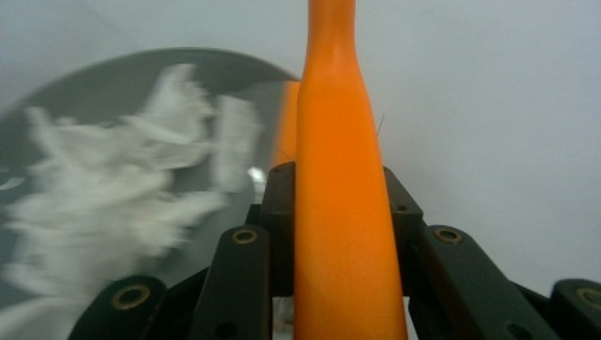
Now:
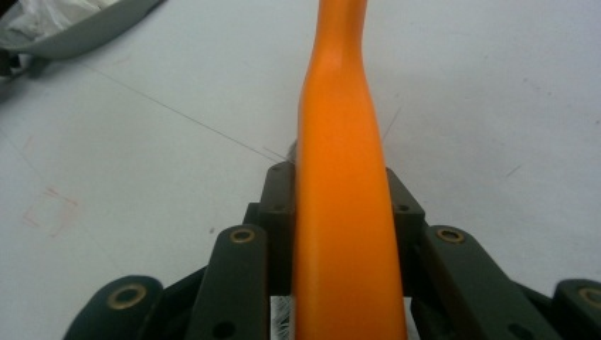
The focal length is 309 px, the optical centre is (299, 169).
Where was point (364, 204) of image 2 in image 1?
moved
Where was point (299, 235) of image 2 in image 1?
moved
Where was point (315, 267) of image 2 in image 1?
moved
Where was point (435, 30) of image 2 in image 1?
out of view
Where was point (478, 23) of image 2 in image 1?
out of view
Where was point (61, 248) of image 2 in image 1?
out of view
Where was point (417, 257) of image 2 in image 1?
on the gripper
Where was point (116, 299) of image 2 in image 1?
on the gripper
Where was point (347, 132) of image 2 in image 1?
moved
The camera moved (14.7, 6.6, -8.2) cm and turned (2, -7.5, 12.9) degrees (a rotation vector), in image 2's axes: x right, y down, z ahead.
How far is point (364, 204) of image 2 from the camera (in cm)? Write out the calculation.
Same point in image 1: it moved, so can't triangulate
Depth by eye ≈ 7.6 cm
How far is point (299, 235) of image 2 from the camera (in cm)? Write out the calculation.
Same point in image 1: it moved, so can't triangulate
Depth by eye ≈ 7.5 cm
